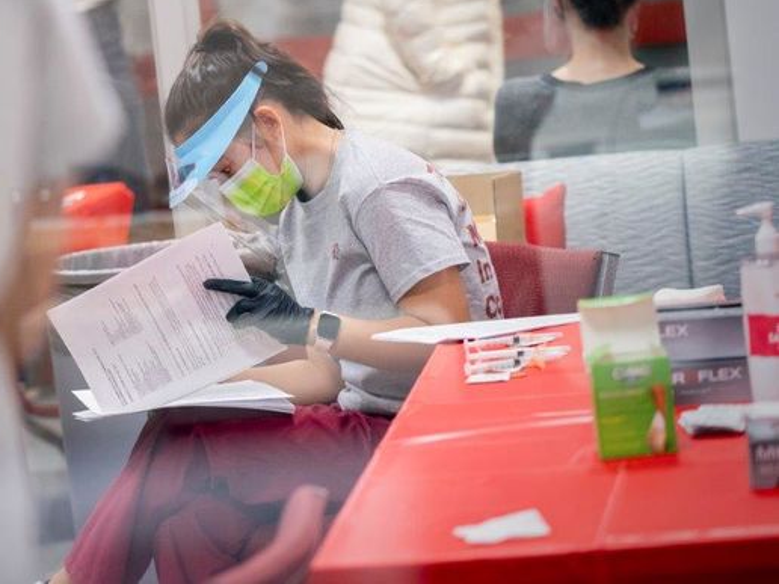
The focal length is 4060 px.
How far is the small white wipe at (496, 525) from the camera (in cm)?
390.7
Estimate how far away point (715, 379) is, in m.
4.17
